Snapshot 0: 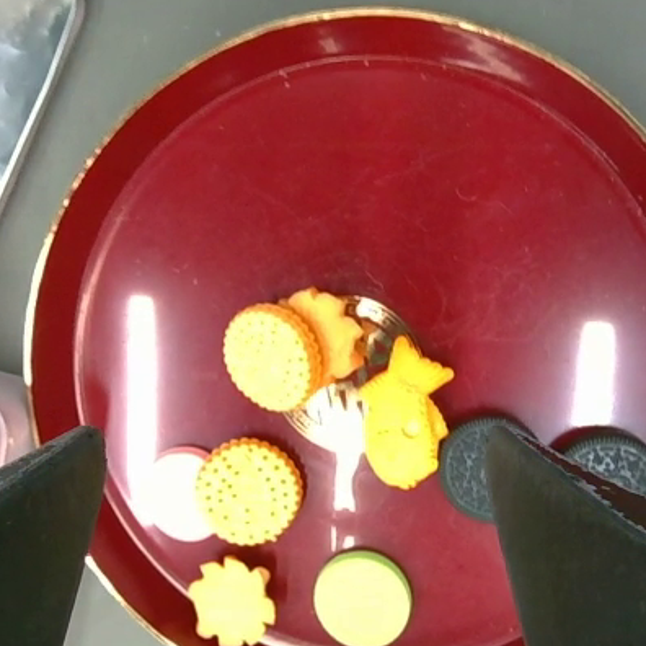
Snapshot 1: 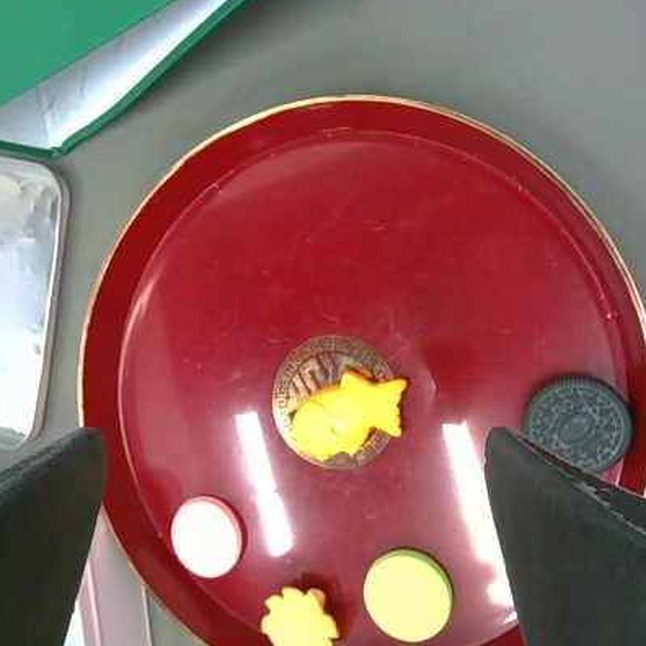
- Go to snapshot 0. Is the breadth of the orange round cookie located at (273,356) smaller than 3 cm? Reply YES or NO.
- NO.
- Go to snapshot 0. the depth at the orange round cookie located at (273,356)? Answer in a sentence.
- Relative to the camera, the orange round cookie located at (273,356) sits at a depth of 27.5 cm.
